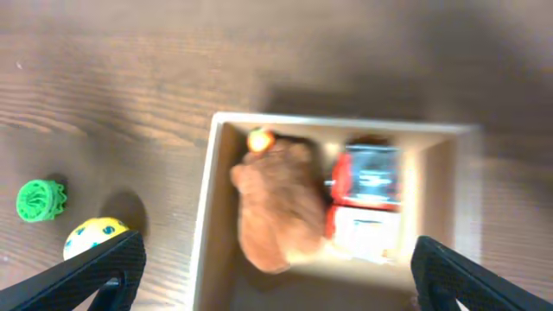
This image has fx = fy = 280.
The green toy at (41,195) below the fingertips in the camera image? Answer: No
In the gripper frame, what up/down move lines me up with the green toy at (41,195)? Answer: Down 4.7 inches
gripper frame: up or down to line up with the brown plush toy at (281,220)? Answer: Down
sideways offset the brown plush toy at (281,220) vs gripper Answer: Right 0.2 inches
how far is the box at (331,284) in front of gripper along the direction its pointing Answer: 5.2 inches
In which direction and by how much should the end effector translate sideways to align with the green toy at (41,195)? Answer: Left 11.4 inches
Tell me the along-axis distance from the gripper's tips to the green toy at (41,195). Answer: 8.6 inches
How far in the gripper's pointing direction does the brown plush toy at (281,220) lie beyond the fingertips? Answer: 4.3 inches
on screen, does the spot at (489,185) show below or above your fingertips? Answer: Above
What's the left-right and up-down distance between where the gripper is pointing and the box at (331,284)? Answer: Right 2.3 inches; down 6.6 inches
